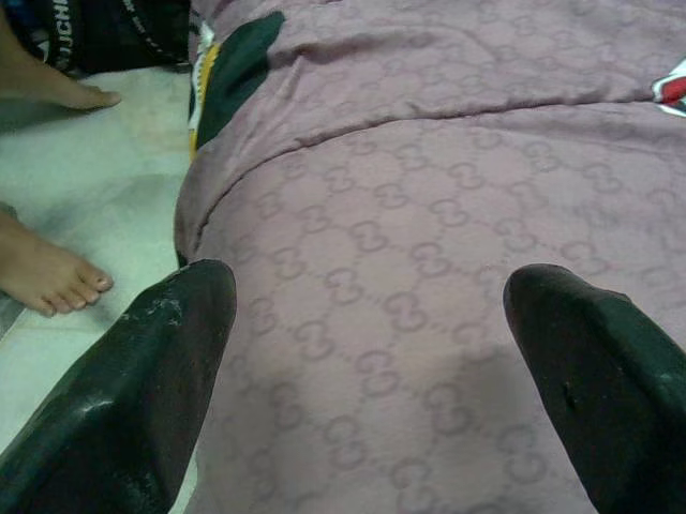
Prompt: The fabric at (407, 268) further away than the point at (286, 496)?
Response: yes

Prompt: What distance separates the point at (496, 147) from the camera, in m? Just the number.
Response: 0.200

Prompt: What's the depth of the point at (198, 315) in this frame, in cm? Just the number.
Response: 7.9

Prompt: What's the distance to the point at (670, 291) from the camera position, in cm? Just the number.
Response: 15.8

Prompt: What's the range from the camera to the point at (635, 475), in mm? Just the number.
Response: 60

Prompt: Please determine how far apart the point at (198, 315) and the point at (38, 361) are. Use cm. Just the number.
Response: 72.2

